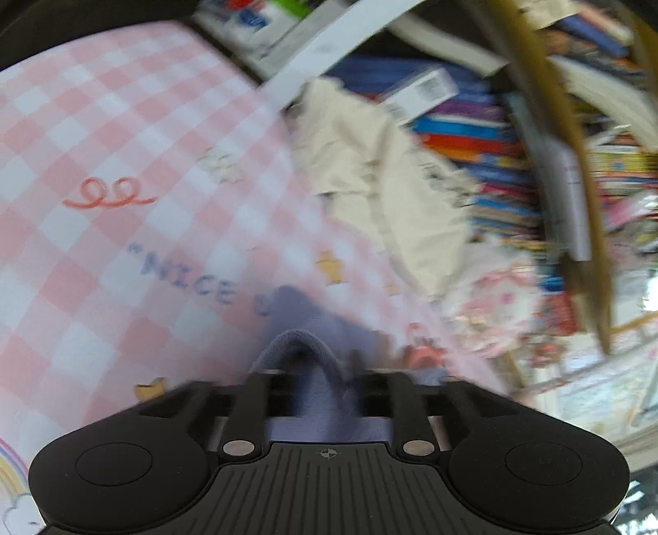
Q: Taking depth into account, what's the distance between the spot at pixel (404, 83) and the spot at pixel (514, 275)? Report lengths in mm.
A: 313 mm.
Q: Guess how far the spot at pixel (199, 257) is from the lens. Report lengths in mm.
A: 187 mm.
Q: Work out which of the spot at pixel (514, 275) and the spot at pixel (404, 83) is closer to the camera.
A: The spot at pixel (404, 83).
Q: How far off is the spot at pixel (199, 257) from the spot at pixel (371, 389)? Report lengths in mm.
A: 143 mm.
Q: What distance separates the spot at pixel (517, 371) from the camera? Report lengths in mm.
A: 693 mm.
Q: Range to the spot at pixel (142, 135)? Report lengths in mm.
A: 177 mm.
Q: Depth estimate for the spot at pixel (525, 136), please. Report lengths in mm.
A: 337 mm.
Q: what depth is the spot at pixel (371, 389) at
Report lengths in mm.
A: 98 mm.
